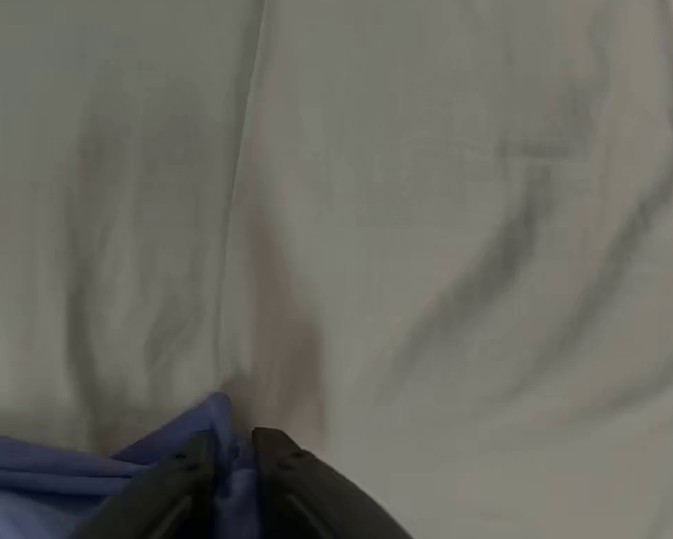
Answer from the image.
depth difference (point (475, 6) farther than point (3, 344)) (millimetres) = 53
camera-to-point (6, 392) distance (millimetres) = 107
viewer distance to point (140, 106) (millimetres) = 127
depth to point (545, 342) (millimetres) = 129
